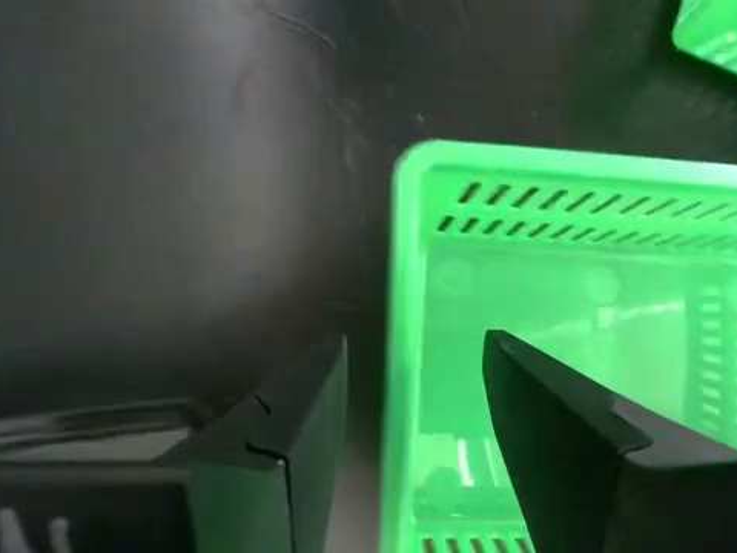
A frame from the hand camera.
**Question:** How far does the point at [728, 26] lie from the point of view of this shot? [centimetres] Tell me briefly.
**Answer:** The distance between the lens and the point at [728, 26] is 14.5cm.

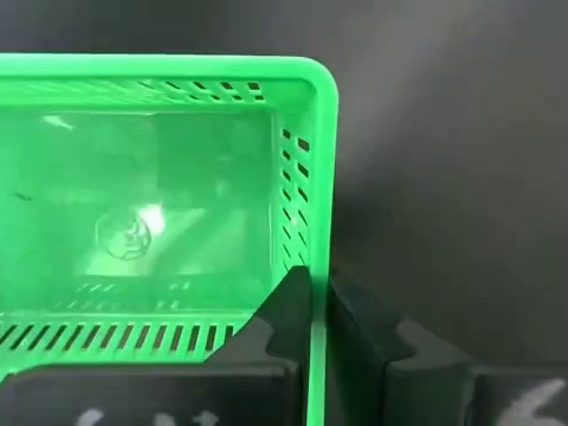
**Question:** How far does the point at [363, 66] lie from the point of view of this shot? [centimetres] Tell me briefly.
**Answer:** The distance between the lens and the point at [363, 66] is 15.7cm.

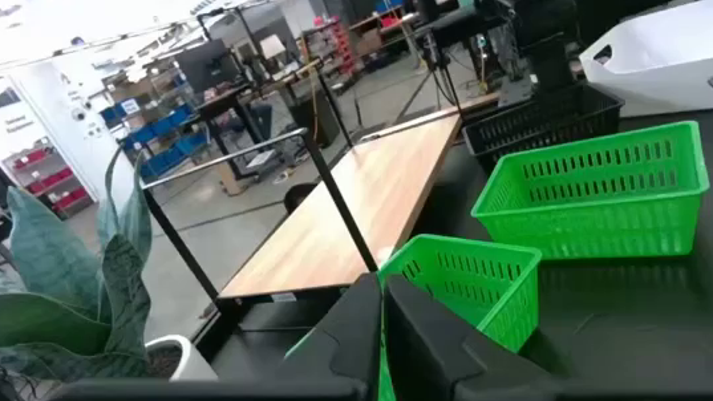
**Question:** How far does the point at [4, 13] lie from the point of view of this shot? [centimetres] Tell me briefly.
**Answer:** The distance between the lens and the point at [4, 13] is 380.0cm.

